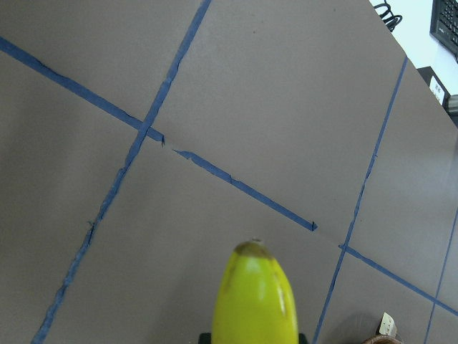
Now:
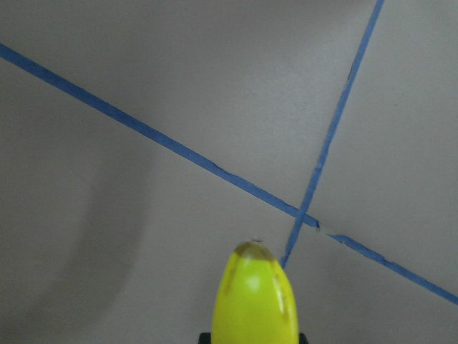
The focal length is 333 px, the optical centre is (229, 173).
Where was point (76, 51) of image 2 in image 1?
out of view
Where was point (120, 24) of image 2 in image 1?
out of view
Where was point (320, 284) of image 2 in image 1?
[163, 197]
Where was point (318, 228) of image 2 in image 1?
[163, 143]
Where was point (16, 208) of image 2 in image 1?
out of view
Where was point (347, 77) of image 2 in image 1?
out of view
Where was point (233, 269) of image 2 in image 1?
moved
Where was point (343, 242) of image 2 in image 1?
[189, 159]
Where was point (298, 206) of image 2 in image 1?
[143, 118]
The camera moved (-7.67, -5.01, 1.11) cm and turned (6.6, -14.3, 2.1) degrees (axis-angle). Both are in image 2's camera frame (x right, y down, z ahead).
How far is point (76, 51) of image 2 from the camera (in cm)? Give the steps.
In image 1: out of view, so can't triangulate
Depth ≈ 28.8 cm
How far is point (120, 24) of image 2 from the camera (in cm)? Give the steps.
In image 1: out of view, so can't triangulate
Depth ≈ 30.3 cm
